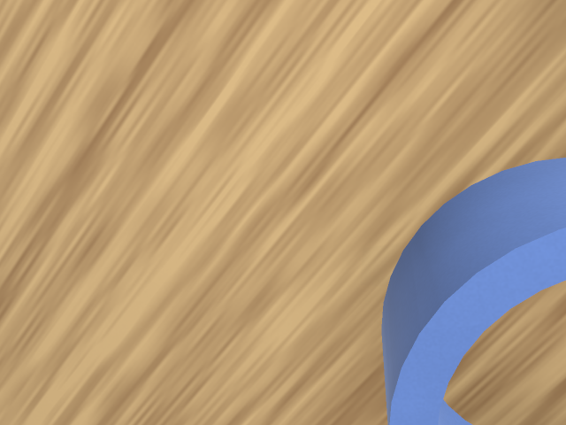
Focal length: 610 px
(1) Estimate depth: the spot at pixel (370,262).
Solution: 6.7 in
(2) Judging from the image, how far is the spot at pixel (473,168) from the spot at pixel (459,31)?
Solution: 1.4 in
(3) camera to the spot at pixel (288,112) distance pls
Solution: 6.3 in
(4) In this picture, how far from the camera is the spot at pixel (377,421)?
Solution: 7.2 in
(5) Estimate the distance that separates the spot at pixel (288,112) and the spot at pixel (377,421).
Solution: 3.8 in
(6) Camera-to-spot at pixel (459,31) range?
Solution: 5.9 in
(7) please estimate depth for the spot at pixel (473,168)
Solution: 6.3 in
